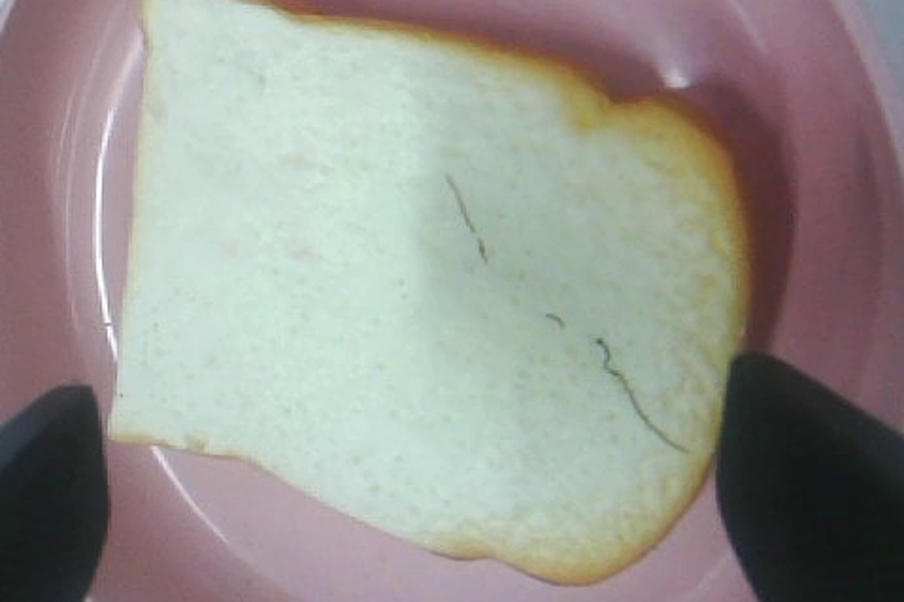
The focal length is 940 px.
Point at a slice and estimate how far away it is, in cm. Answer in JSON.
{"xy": [438, 280], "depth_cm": 18.3}
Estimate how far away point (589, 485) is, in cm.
17.4
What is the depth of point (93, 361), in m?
0.251
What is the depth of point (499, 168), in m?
0.176
